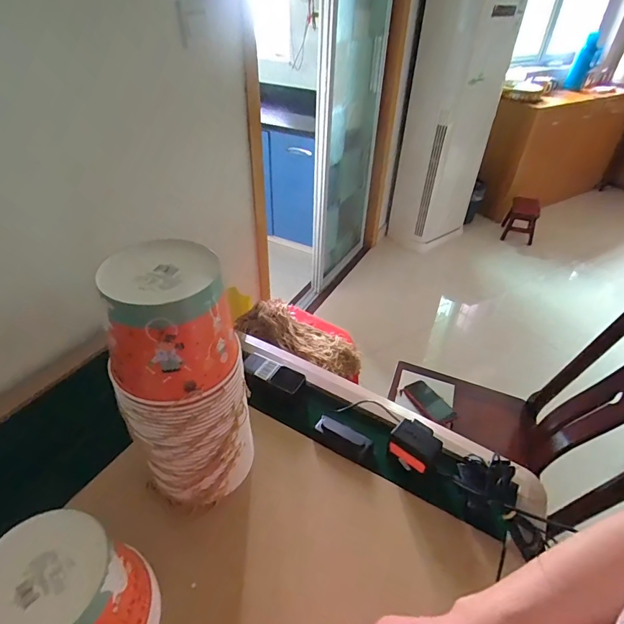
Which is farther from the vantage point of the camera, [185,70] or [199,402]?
[185,70]

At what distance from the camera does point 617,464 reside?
81.7cm

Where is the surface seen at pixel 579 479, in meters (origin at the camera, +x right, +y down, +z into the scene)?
(0.588, 0.367, 0.877)

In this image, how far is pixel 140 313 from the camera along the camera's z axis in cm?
40.0

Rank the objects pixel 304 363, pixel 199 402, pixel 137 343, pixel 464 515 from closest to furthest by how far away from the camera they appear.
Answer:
pixel 137 343, pixel 199 402, pixel 464 515, pixel 304 363

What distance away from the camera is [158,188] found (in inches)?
49.84

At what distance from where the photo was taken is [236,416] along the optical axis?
54.3 centimetres

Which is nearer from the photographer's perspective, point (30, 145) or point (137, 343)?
point (137, 343)

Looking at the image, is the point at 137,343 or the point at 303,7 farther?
the point at 303,7

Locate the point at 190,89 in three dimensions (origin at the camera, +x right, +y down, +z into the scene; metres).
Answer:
(-0.352, -0.642, 1.155)

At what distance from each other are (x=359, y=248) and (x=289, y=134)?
795mm

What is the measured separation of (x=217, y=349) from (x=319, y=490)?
0.333 metres

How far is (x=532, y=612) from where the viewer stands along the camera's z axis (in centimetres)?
33.7

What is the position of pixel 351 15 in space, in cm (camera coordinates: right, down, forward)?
(17.6, -130.5, 175.9)

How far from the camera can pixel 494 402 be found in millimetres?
1195

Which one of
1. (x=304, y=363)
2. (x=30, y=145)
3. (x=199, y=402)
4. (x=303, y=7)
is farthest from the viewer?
(x=303, y=7)

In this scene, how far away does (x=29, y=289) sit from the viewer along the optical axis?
825 millimetres

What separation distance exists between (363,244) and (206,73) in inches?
61.15

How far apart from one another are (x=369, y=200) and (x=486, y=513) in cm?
211.8

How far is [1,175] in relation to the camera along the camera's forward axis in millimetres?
1109

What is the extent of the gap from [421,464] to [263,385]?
308 mm

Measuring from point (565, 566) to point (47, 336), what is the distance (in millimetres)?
943

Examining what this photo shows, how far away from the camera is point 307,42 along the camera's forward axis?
243.0 centimetres
